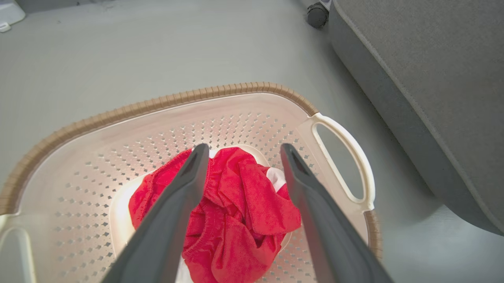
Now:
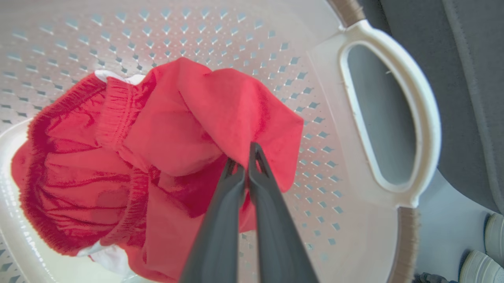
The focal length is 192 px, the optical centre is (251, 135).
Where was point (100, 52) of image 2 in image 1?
[186, 138]
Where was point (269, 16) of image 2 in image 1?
[274, 113]
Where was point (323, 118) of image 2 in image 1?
[312, 164]
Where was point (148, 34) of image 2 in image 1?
[211, 127]
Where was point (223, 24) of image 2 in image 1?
[251, 118]
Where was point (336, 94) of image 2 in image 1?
[315, 149]
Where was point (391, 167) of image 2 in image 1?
[406, 208]
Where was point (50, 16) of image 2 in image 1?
[171, 124]
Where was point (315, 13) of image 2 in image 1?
[295, 112]
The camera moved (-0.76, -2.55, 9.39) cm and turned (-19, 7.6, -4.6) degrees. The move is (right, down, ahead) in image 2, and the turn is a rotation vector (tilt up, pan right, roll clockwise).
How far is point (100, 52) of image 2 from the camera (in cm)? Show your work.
Same point in image 1: (186, 138)
Lens distortion: small
Corrected for the turn = (186, 138) rotated by (19, -7.6, 4.6) degrees = (154, 63)
Disparity in x = 154 - 100 = 54 px
Pixels from centre = 154 - 251 = -97 px
Depth = (focal length × move right - pixels from centre × move ahead) / disparity = (192 × (-0.76) - (-97) × 9.39) / 54 = (-145.92 - (-910.83)) / 54 = 764.91 / 54 = 14.2 cm
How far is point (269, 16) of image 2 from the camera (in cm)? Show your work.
Same point in image 1: (274, 113)
Lens distortion: small
Corrected for the turn = (274, 113) rotated by (19, -7.6, 4.6) degrees = (254, 45)
Disparity in y = 45 - 16 = 29 px
Pixels from centre = 45 - 135 = -90 px
Depth = (focal length × move down - pixels from centre × move ahead) / disparity = (192 × (-2.55) - (-90) × 9.39) / 29 = (-489.6 - (-845.1)) / 29 = 355.5 / 29 = 12.3 cm
